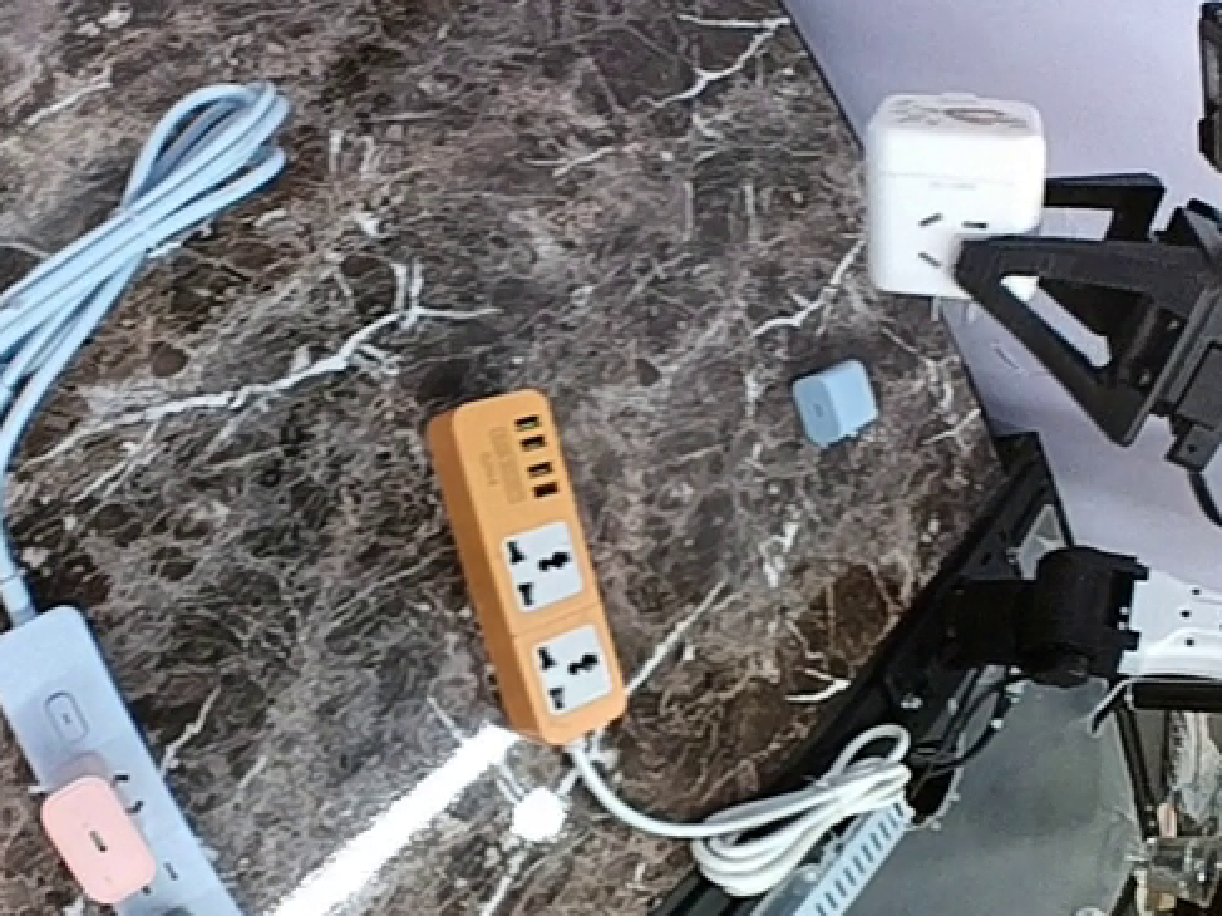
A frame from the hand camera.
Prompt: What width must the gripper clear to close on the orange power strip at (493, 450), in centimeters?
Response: I'd estimate 5.5 cm.

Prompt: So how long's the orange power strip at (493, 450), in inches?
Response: It measures roughly 6.2 in.

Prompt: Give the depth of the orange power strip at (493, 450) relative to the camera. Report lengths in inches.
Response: Somewhere near 14.6 in.

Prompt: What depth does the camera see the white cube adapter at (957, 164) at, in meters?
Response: It's about 0.231 m away.

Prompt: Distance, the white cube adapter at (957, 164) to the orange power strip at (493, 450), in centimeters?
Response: 22.4 cm

